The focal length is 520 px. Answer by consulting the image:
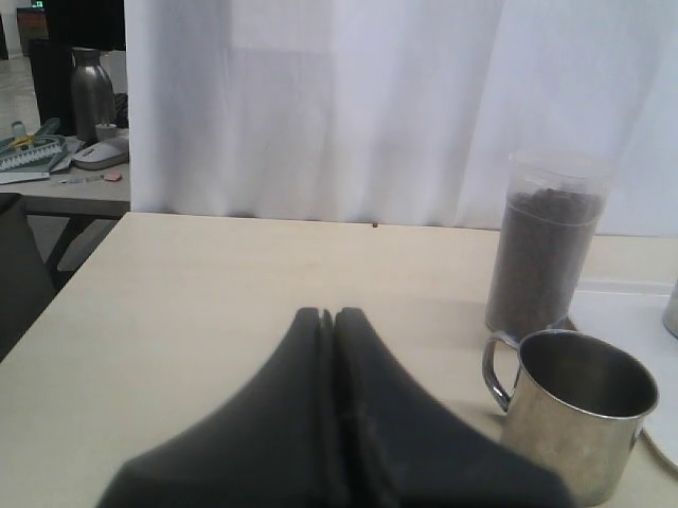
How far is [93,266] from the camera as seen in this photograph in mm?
551

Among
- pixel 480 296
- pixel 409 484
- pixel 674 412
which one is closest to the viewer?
pixel 409 484

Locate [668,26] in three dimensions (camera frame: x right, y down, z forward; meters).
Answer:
(0.366, -0.224, 0.579)

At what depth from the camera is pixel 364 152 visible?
643 millimetres

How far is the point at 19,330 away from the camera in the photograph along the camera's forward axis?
540 mm

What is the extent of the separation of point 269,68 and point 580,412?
18.35 inches

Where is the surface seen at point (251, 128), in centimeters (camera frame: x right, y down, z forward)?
(-10.2, -12.2, 62.8)

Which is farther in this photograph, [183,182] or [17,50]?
[17,50]

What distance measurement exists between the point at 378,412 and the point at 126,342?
419 mm

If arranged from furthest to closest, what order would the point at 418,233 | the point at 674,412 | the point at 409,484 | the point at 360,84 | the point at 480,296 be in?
the point at 418,233 → the point at 360,84 → the point at 480,296 → the point at 674,412 → the point at 409,484

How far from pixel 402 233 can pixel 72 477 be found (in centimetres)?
45.1

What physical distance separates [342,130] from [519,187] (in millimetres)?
260

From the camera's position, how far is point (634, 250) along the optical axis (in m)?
0.67

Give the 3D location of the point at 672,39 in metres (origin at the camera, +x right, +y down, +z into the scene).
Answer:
(0.373, -0.212, 0.585)

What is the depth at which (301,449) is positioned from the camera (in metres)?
0.06

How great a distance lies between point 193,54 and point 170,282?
0.26m

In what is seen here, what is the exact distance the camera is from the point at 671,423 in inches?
15.62

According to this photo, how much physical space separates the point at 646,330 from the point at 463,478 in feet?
1.78

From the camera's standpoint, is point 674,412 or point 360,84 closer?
point 674,412

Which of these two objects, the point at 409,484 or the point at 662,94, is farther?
the point at 662,94

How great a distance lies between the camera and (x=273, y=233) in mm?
648

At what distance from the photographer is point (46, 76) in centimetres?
93.2

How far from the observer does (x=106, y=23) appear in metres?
0.85
